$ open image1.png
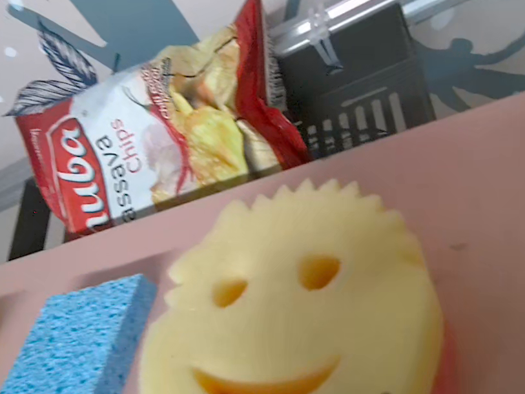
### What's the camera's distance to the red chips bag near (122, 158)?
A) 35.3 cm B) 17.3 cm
A)

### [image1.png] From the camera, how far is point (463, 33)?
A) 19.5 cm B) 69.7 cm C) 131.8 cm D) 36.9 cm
D)

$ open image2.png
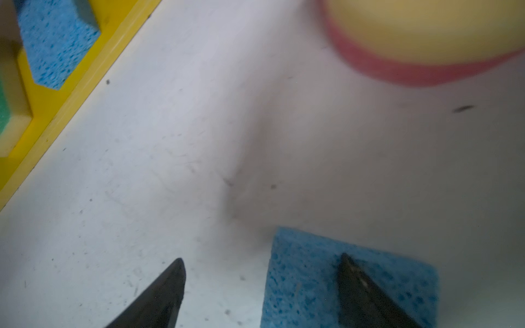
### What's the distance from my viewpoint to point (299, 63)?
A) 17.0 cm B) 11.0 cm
B)

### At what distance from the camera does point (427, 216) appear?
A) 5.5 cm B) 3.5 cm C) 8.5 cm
C)

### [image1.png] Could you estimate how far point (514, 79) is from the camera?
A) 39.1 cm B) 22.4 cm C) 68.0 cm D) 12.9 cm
A)

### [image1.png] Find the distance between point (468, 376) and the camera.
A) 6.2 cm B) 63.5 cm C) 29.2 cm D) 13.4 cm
D)

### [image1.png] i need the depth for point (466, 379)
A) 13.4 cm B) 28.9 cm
A)

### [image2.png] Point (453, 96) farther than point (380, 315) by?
2.2 cm

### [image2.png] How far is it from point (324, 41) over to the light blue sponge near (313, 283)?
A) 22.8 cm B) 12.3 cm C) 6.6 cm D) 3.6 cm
B)

